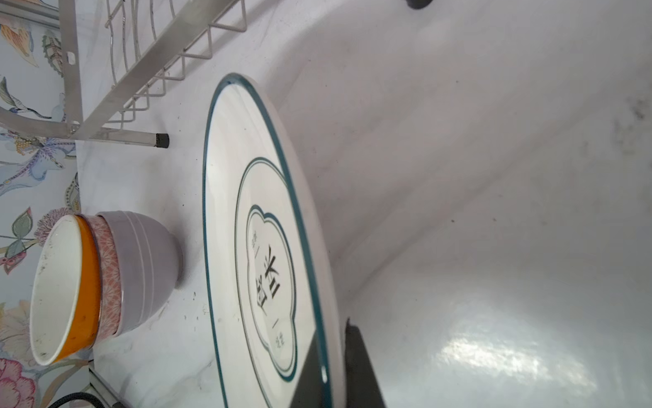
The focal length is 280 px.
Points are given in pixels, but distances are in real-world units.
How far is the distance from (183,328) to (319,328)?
1.074 feet

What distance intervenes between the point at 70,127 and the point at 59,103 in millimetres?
573

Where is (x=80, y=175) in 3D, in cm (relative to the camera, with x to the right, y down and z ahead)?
(-52.6, -5.9, 61.0)

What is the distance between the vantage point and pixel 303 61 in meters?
0.179

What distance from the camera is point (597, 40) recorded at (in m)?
0.092

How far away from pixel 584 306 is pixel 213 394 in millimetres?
318

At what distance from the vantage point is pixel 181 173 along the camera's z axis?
12.14 inches

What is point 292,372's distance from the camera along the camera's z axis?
0.467 ft

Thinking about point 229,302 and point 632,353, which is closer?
point 632,353

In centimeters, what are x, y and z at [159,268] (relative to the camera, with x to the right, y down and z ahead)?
(-16.1, 5.7, 28.0)

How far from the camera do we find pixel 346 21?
155mm

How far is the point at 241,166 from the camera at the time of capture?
172 millimetres

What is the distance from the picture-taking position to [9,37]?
1.951ft

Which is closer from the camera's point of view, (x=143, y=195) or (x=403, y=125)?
(x=403, y=125)

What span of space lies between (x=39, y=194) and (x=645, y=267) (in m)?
0.906

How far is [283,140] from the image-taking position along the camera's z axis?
78mm

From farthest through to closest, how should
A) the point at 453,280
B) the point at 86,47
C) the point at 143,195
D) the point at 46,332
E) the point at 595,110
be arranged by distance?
the point at 86,47, the point at 143,195, the point at 46,332, the point at 453,280, the point at 595,110

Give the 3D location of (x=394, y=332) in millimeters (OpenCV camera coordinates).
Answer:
(37, 65, 157)

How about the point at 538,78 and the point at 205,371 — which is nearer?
the point at 538,78

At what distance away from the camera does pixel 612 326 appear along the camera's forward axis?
100mm

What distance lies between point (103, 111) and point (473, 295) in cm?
26.3

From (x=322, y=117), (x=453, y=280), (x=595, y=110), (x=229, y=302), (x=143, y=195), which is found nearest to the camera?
(x=595, y=110)

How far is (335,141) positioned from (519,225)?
10.3 cm
